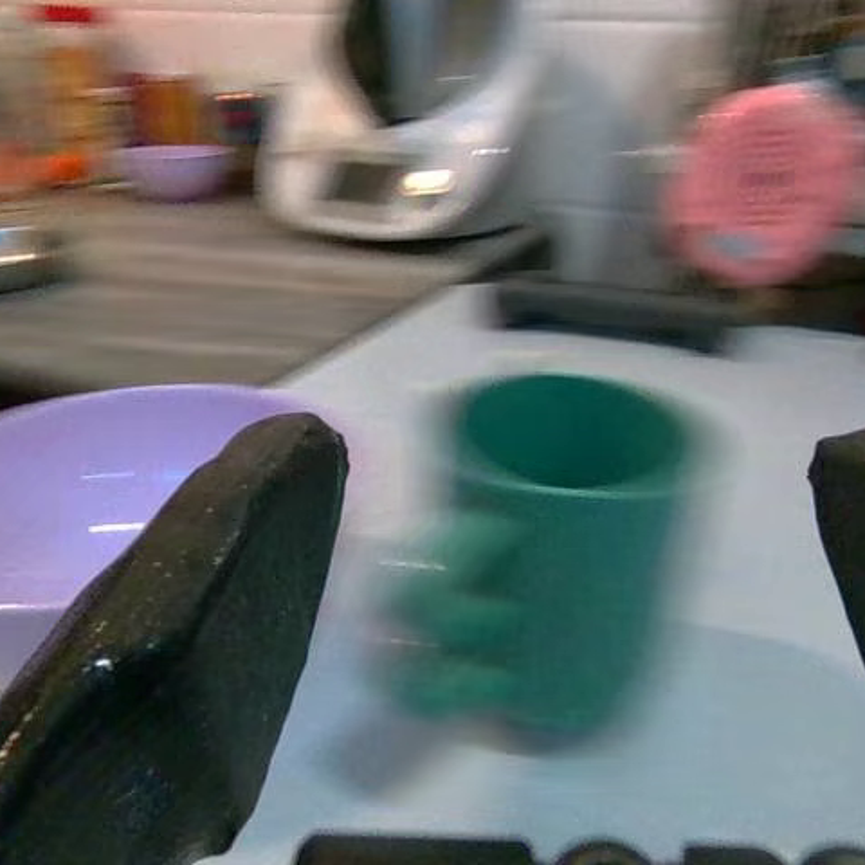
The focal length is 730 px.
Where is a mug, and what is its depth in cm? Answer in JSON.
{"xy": [552, 543], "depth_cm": 18.3}
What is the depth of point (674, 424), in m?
0.220
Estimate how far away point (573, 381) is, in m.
0.246
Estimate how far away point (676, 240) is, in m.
0.607
